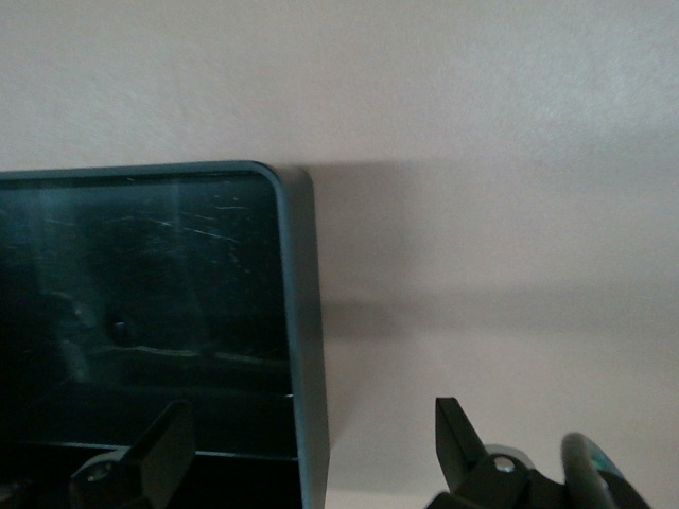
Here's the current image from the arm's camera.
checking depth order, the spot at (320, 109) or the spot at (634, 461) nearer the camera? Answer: The spot at (320, 109).
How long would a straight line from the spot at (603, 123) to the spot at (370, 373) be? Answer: 209 millimetres.
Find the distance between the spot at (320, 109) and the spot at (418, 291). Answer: 128 millimetres.
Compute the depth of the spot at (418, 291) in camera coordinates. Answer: 267 millimetres.
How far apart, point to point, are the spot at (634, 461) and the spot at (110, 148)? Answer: 412 millimetres.
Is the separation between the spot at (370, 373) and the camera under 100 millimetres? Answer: No.
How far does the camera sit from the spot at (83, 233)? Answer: 280 millimetres.
